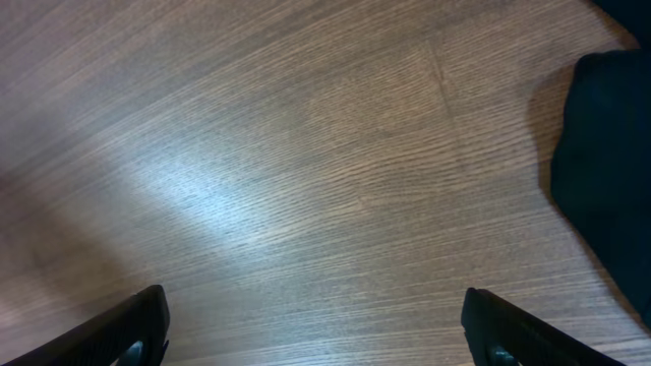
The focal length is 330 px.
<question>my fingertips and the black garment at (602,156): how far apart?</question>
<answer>19.5 cm</answer>
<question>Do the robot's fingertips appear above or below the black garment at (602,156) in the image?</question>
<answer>below</answer>
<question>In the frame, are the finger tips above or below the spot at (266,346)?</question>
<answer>above</answer>
